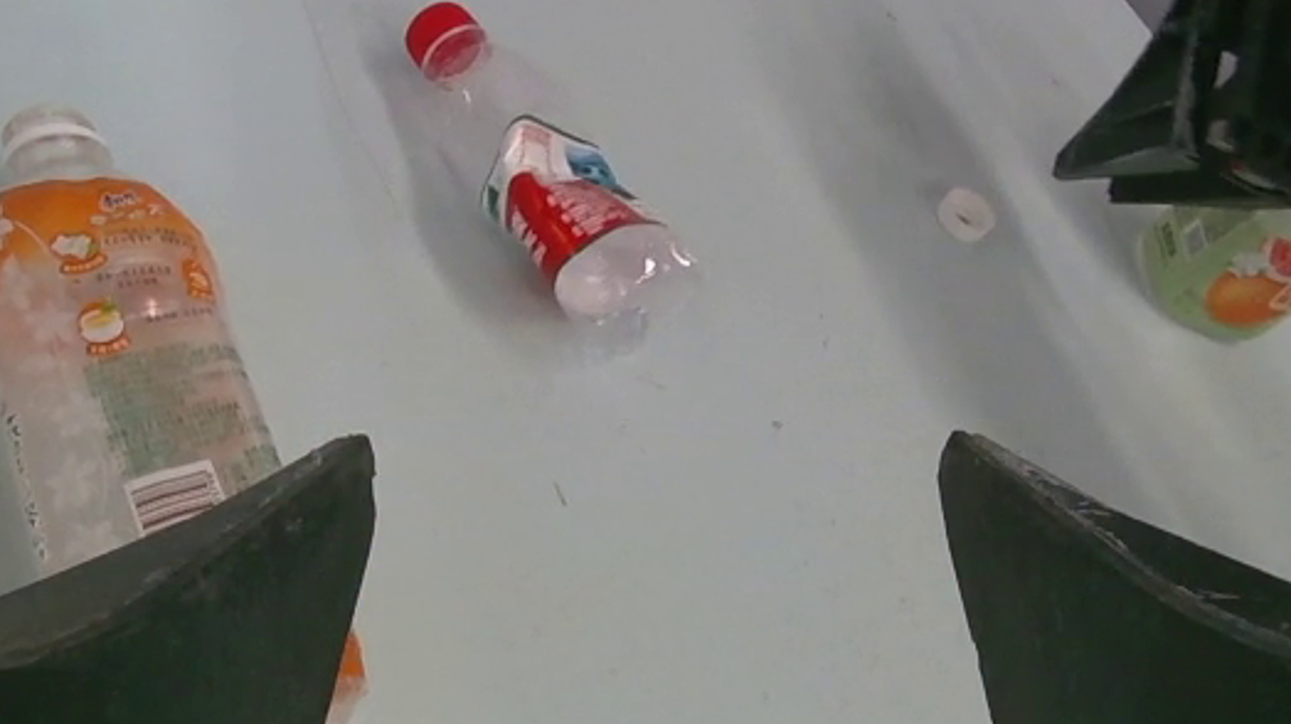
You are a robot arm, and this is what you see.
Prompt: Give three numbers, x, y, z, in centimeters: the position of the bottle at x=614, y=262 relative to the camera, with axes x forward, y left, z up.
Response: (36.9, 2.1, 3.3)

